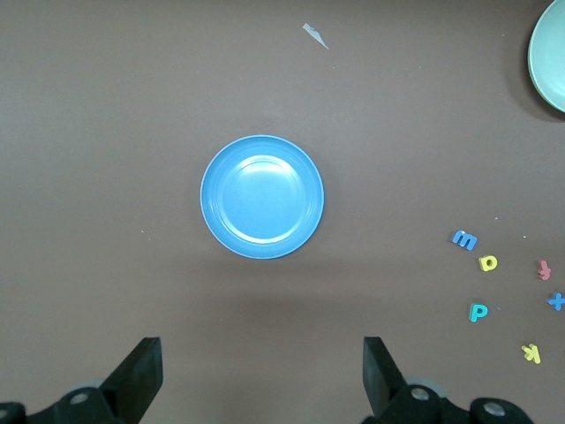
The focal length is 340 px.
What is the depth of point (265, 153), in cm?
55.6
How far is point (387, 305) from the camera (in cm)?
58.2
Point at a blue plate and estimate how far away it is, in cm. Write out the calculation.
Location: (262, 196)
Endpoints: (199, 197), (324, 197)
Size in pixels = 324 - 199 = 125 px
True size: about 20.0 cm
Depth = focal length * true size / size in pixels = 340 * 20.0 / 125 = 54.4 cm
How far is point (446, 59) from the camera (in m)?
0.542
